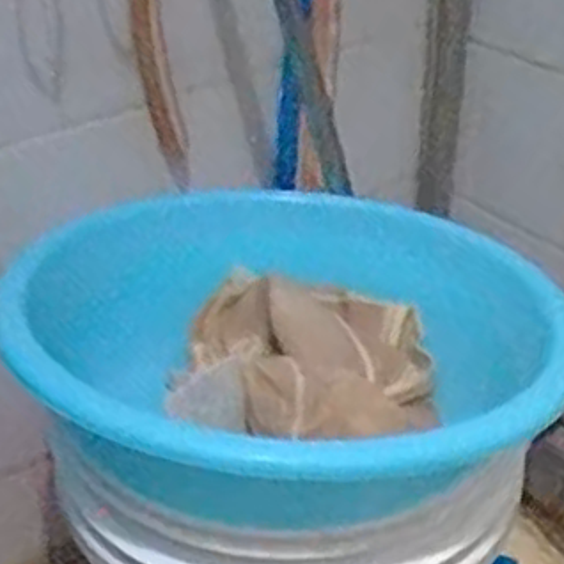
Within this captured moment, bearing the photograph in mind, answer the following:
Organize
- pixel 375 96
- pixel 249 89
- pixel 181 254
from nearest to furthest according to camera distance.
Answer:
pixel 181 254, pixel 249 89, pixel 375 96

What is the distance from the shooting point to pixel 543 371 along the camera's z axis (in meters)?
0.556

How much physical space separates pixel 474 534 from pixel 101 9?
431 millimetres

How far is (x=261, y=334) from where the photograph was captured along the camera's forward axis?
71.5cm

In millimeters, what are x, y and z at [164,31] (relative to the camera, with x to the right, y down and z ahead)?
(-88, -186, 758)

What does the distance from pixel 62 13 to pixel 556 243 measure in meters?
0.446

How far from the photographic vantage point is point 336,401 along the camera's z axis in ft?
2.065

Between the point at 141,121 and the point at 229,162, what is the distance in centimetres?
9.6

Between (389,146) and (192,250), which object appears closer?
(192,250)

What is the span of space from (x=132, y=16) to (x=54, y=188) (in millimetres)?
140

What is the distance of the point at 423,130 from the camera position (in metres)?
0.937

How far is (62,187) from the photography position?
2.532 feet

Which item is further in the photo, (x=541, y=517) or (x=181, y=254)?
(x=541, y=517)

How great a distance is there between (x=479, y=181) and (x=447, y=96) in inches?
3.11

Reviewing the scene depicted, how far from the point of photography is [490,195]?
91.3 centimetres

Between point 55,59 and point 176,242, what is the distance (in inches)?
6.10

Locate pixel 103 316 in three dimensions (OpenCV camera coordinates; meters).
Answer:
(-0.121, 0.023, 0.689)

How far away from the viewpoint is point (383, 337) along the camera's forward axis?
730 mm

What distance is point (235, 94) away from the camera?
820 mm

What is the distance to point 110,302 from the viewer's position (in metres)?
0.701

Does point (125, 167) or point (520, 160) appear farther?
point (520, 160)

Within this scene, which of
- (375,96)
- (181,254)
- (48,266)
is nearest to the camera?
(48,266)

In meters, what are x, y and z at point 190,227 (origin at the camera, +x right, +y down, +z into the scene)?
(-0.065, -0.039, 0.731)
